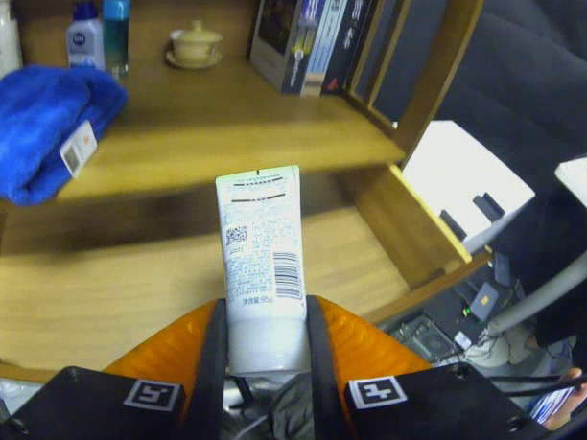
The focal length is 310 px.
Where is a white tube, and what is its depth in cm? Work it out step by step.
Location: (261, 244)
Edges: (225, 274), (304, 268)
Size in pixels = √((304 - 225)² + (274 - 268)²) = 79 px
Real size ≈ 3.5 cm
Distance = focal length × real size / size in pixels = 310 × 3.5 / 79 = 13.7 cm
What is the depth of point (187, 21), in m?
0.445
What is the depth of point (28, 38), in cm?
34.6
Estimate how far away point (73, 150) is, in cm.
26.0
